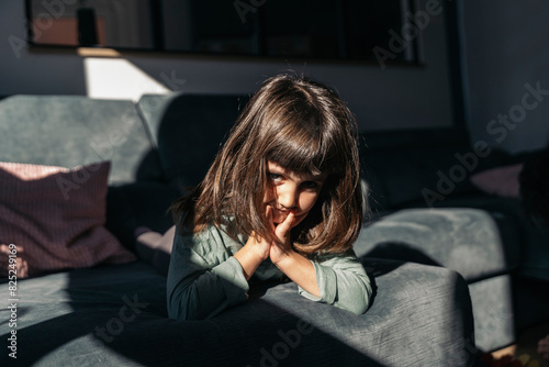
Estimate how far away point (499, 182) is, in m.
2.771
